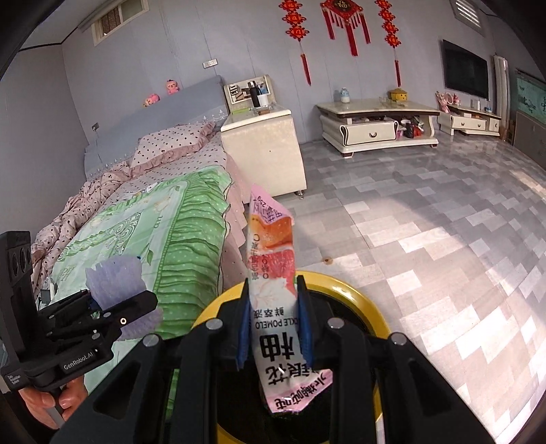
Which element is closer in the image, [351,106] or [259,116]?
[259,116]

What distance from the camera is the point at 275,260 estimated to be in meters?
0.106

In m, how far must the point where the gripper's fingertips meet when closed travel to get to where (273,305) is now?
0.034

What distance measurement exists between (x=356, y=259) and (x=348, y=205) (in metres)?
0.456

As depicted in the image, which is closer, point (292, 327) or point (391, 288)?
point (292, 327)

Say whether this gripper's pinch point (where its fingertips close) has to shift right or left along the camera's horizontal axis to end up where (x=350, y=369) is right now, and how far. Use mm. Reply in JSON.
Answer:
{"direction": "right", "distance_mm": 23}

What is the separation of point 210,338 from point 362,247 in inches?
40.95

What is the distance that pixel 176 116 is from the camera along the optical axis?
169.4cm

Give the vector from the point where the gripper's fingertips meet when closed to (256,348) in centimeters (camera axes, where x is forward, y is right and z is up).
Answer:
(-4.2, -0.9, -1.8)

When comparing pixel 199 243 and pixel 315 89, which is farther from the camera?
pixel 315 89

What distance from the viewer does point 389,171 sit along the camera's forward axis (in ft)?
4.916

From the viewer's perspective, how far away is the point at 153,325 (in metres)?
0.148

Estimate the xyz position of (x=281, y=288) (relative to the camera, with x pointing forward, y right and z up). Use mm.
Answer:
(98, 4, -27)

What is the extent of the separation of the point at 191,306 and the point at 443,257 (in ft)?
3.603

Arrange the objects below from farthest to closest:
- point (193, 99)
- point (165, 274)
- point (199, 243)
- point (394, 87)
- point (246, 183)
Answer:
point (394, 87) > point (193, 99) > point (246, 183) > point (199, 243) > point (165, 274)

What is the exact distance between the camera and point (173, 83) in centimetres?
167.6

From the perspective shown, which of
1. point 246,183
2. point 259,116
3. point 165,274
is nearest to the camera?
point 165,274

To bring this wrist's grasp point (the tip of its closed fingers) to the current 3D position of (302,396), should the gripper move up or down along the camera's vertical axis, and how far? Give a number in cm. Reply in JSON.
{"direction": "down", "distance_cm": 4.5}

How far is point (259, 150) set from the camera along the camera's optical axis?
1.226 m

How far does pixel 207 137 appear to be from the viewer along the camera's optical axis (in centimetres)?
161.1

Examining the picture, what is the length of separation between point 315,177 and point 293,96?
1.137 m

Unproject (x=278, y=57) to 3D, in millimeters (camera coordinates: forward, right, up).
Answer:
(1675, 67, 1879)

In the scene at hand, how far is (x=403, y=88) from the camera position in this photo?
73.42 inches

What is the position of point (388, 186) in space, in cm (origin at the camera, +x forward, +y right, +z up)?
(134.2, 84.5, 33.7)

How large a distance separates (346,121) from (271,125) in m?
0.899

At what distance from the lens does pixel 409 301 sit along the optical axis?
2.304 feet

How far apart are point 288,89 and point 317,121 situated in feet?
1.706
